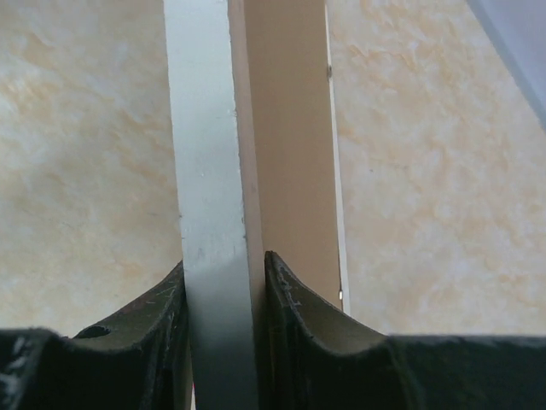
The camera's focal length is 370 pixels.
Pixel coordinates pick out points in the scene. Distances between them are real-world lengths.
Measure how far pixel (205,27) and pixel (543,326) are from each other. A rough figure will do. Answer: I get 61 cm.
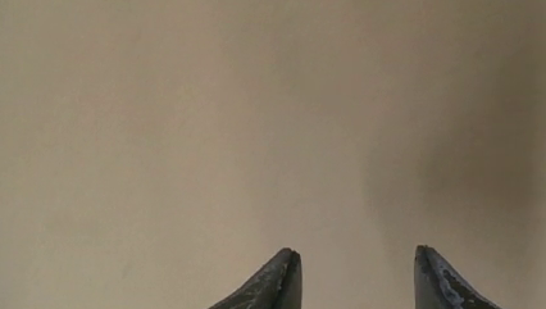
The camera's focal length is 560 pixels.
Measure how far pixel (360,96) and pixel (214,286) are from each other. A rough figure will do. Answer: I get 11 cm.
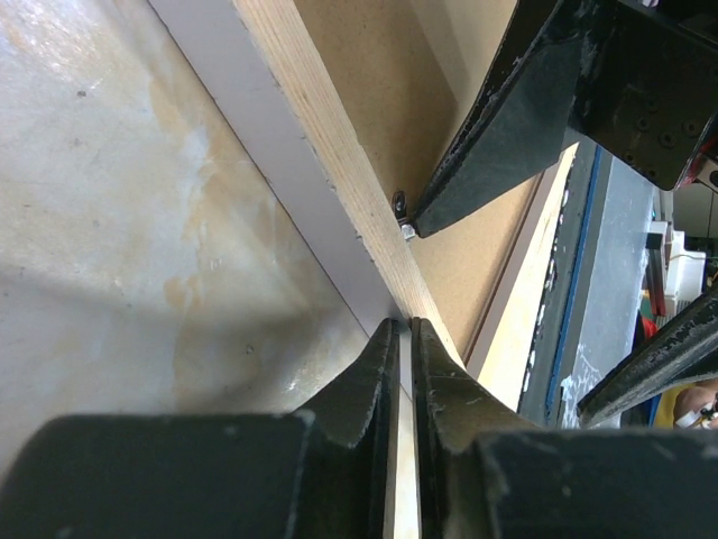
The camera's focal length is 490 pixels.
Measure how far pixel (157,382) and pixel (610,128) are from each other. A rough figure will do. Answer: I get 16 cm.
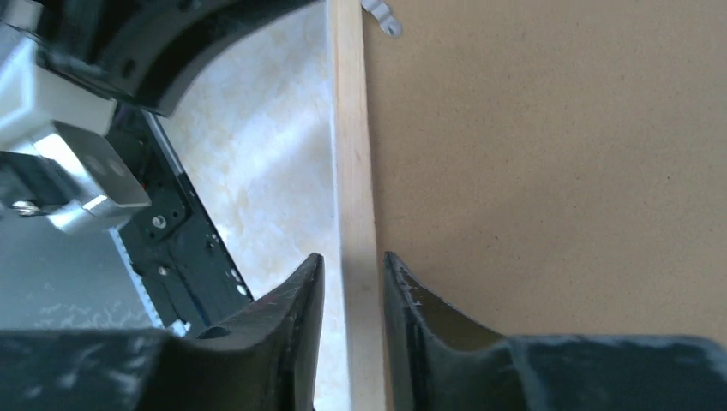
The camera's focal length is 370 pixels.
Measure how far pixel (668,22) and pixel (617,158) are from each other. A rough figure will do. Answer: I get 9 cm.
